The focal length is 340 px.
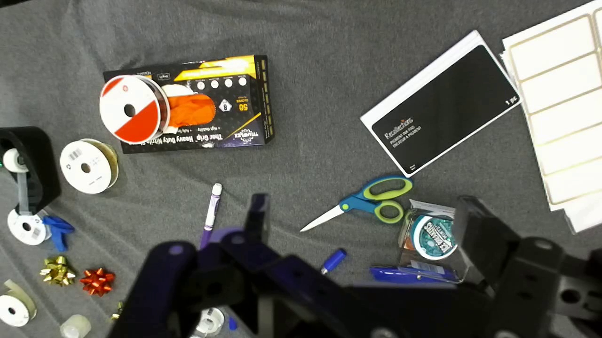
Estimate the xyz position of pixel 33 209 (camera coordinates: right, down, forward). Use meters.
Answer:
(-0.486, 0.070, 0.627)

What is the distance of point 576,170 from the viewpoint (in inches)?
20.55

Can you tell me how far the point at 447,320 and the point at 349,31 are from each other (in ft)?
1.596

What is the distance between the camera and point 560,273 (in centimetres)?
10.1

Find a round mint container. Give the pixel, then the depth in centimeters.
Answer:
[435, 236], 53.6 centimeters

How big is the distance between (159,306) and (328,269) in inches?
22.16

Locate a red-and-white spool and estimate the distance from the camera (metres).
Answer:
(136, 117), 0.510 metres

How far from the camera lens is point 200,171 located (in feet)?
2.007

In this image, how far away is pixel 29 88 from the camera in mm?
604

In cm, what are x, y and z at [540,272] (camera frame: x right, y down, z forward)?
(6.5, 2.8, 9.4)

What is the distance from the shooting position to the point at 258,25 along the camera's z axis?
52.0 centimetres

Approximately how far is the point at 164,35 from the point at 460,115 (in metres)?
0.472

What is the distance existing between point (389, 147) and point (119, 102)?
41.2cm

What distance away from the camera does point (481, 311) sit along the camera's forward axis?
84 millimetres

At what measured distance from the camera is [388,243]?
0.605 meters

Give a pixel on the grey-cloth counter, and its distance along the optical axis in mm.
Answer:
(306, 141), 568 mm

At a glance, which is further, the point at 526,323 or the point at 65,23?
the point at 65,23

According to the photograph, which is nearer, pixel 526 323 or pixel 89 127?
pixel 526 323

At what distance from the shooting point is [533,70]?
0.486 m
